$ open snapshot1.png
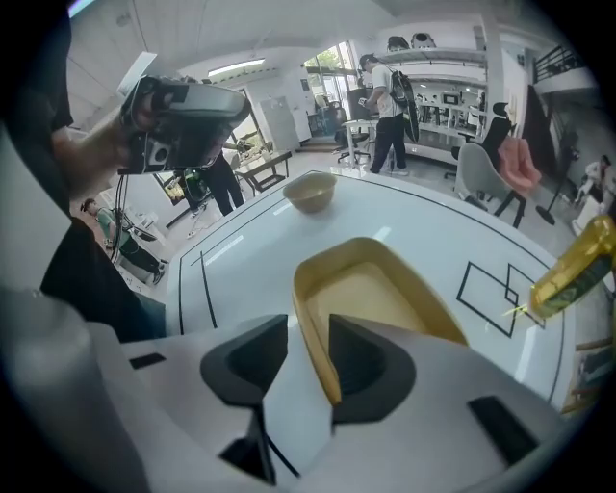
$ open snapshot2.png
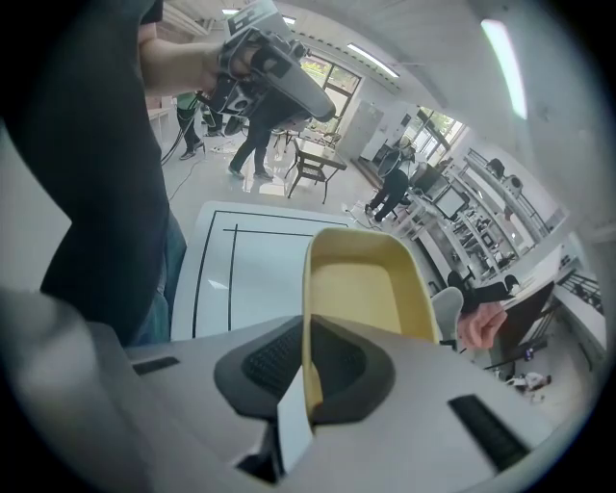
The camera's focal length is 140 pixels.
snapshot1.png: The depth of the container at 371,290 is 15.8 cm.
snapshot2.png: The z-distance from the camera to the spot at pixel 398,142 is 400.1 cm.
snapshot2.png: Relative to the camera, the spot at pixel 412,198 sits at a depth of 181.9 cm.
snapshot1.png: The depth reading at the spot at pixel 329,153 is 324.9 cm.
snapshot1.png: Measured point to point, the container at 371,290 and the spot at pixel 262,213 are 30.7 cm apart.
